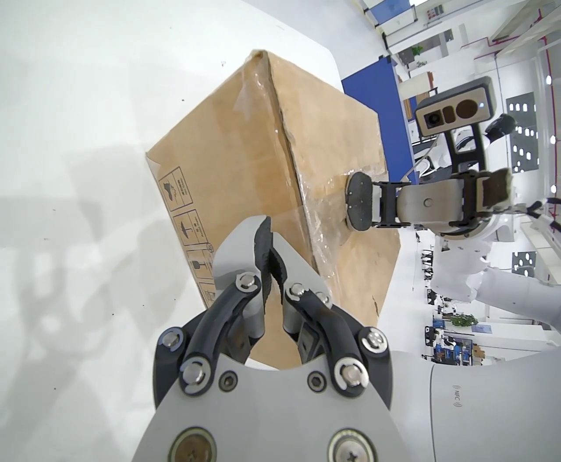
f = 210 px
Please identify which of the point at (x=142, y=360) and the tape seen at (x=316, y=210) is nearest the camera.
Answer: The tape seen at (x=316, y=210)
